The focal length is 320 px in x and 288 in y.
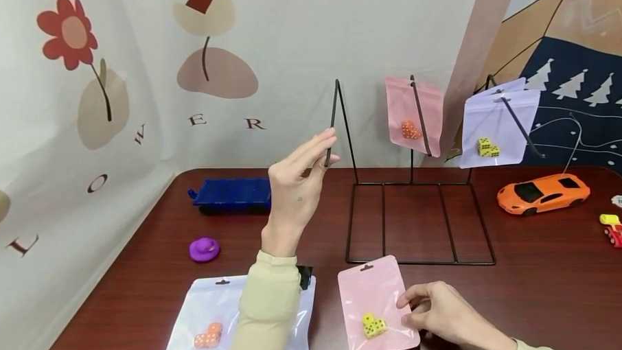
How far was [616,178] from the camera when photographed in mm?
589

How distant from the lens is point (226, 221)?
68.4 cm

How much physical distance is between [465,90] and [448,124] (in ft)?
0.29

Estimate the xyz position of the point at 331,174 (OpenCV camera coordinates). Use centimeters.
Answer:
(4.6, -0.2, 74.1)

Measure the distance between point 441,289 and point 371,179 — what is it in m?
0.33

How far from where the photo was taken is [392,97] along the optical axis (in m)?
0.51

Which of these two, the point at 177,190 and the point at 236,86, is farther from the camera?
the point at 177,190

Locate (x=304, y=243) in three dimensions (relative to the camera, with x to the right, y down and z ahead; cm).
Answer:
(-1.0, 14.0, 61.1)

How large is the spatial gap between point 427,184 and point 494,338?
0.37m

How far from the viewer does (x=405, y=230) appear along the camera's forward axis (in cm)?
60.0

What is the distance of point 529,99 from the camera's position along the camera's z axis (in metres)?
0.41

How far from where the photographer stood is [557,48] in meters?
0.47

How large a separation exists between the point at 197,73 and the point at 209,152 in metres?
0.22

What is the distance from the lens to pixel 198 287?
0.57 m

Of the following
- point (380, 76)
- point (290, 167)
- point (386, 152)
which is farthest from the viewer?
point (386, 152)

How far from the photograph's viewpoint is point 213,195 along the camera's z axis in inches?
27.04

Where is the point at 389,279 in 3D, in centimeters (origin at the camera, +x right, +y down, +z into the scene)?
(12.2, 18.1, 49.7)

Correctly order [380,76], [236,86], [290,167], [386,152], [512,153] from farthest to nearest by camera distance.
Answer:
[386,152], [236,86], [380,76], [512,153], [290,167]

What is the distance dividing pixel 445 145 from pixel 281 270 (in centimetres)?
46.4

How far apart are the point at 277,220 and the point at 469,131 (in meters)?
0.32

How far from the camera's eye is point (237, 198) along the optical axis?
0.67 meters

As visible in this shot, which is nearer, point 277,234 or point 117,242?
point 277,234

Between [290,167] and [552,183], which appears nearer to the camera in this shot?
[290,167]
